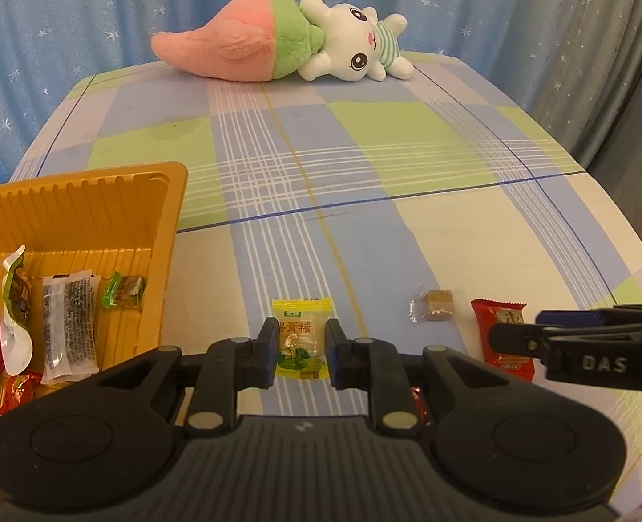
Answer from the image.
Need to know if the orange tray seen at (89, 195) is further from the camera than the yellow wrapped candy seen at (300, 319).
yes
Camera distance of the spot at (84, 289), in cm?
19.1 centimeters
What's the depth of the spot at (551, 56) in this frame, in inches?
30.2 inches
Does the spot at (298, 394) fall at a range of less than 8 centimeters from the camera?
no
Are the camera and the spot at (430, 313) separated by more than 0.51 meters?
no
